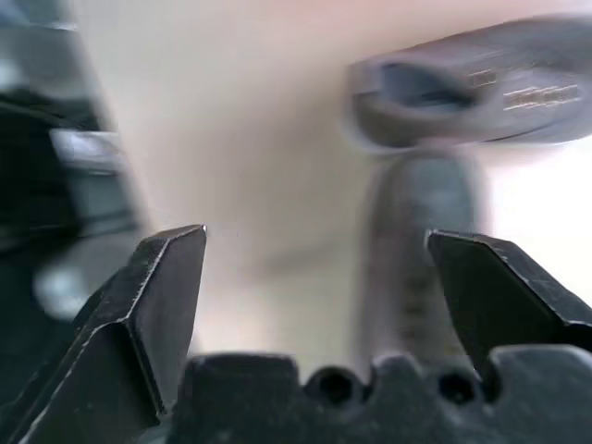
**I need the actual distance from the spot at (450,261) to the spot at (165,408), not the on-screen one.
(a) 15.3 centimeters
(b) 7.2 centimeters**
b

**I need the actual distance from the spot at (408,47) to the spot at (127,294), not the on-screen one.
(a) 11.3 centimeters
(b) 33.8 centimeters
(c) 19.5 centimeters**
c

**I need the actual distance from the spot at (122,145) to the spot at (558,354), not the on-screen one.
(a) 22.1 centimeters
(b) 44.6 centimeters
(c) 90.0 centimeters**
a

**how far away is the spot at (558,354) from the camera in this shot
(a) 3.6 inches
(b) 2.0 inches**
b

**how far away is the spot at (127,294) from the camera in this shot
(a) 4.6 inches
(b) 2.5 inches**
b

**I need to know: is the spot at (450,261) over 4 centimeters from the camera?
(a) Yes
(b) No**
a

